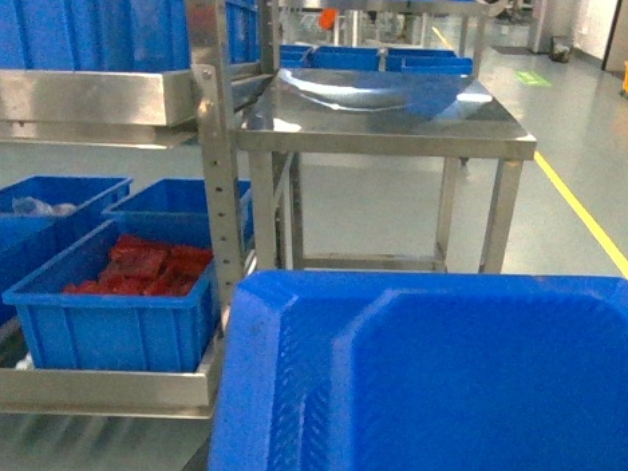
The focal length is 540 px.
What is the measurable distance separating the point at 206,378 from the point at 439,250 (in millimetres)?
964

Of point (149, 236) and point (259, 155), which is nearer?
point (259, 155)

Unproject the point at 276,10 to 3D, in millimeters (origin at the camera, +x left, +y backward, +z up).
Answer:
(94, -1451, 582)

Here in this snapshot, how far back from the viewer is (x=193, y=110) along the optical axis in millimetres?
905

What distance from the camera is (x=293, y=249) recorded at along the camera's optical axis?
1.762 metres

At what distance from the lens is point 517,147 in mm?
973

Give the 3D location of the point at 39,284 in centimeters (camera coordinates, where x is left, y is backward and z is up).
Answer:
(53.8, -110.7, -9.9)

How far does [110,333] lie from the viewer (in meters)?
1.038

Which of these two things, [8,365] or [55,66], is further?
[8,365]

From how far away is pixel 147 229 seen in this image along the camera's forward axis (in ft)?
4.747

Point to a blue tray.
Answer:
[455,434]

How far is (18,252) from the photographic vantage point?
127.8cm

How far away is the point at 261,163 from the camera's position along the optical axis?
3.392 feet

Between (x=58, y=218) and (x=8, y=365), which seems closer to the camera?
(x=8, y=365)

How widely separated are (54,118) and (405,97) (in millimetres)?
758

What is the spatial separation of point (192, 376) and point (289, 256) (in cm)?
80.3

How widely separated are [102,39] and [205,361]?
1.958 ft

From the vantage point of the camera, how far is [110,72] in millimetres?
776
